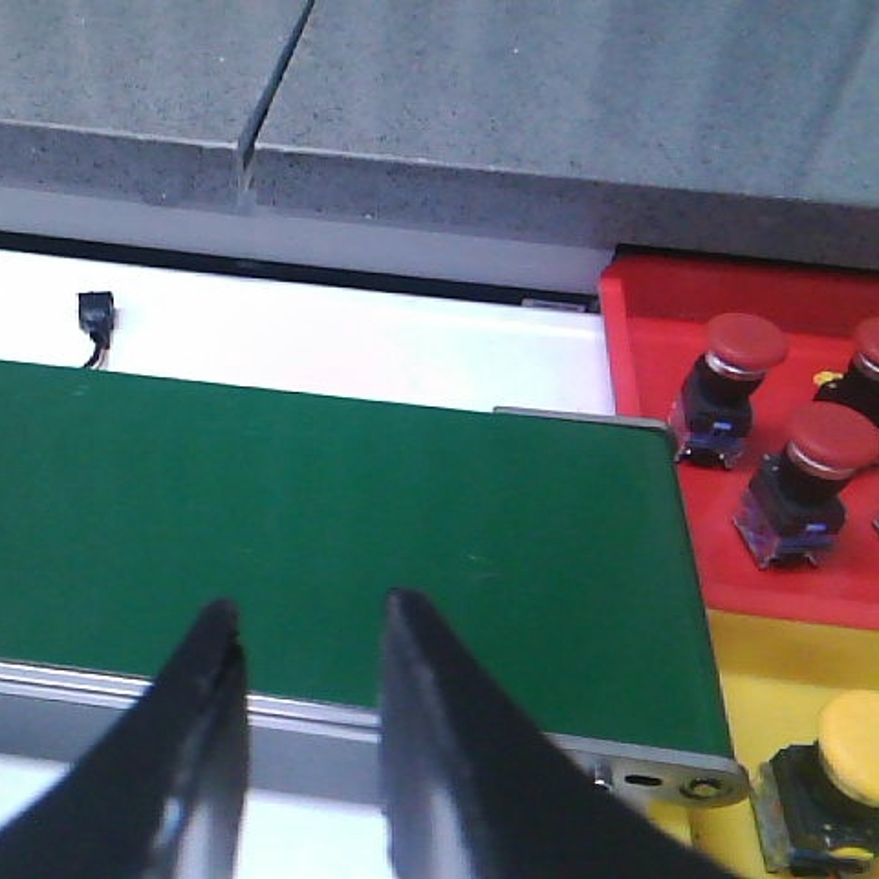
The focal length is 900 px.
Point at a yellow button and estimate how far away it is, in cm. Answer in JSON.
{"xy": [859, 718], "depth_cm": 29.0}
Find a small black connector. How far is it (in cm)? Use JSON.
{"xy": [96, 306], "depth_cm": 53.6}
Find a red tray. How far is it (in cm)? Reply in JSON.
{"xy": [661, 301], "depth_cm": 54.5}
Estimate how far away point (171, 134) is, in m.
0.52
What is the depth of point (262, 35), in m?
0.62
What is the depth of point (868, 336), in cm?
42.8
